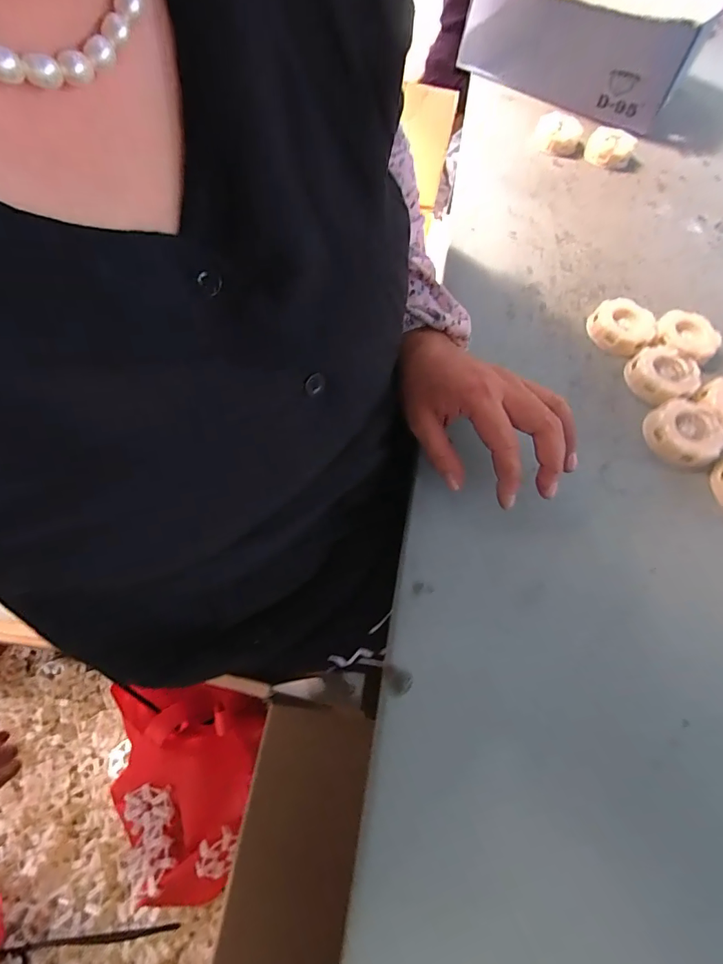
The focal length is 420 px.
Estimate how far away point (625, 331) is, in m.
0.420
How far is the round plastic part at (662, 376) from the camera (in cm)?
40.1
